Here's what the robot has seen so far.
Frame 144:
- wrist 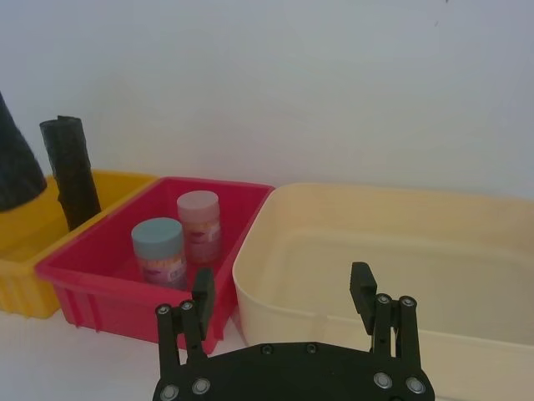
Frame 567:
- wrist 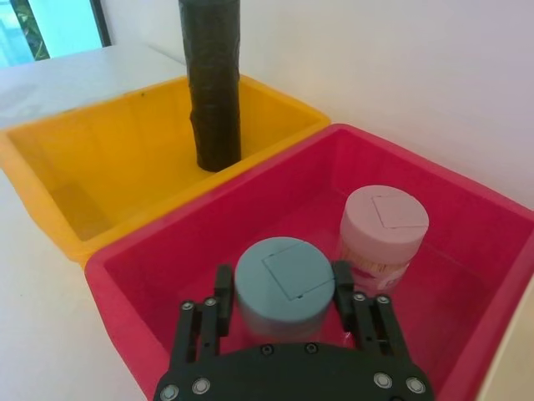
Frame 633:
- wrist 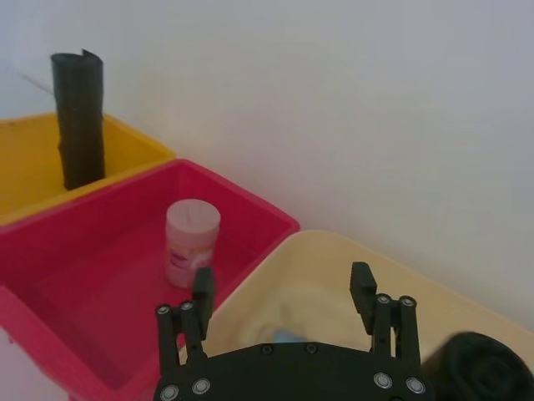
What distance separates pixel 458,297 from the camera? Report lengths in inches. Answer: 12.4 inches
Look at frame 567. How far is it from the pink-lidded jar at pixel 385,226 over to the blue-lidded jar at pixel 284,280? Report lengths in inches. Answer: 2.8 inches
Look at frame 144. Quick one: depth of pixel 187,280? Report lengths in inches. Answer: 14.2 inches
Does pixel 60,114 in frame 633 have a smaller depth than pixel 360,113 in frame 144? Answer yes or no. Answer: Yes
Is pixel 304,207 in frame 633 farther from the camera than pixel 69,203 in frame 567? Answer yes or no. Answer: Yes
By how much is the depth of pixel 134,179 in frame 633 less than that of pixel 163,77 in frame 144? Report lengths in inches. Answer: 6.2 inches
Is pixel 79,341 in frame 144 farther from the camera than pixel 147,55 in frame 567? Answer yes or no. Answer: No
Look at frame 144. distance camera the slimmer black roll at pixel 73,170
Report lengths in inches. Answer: 17.1 inches
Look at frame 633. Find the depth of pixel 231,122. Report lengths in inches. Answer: 17.5 inches
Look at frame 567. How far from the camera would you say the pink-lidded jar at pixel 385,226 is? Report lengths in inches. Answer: 7.5 inches
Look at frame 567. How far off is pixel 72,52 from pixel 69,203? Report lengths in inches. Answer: 39.9 inches
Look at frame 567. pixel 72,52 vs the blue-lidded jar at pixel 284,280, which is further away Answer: Pixel 72,52
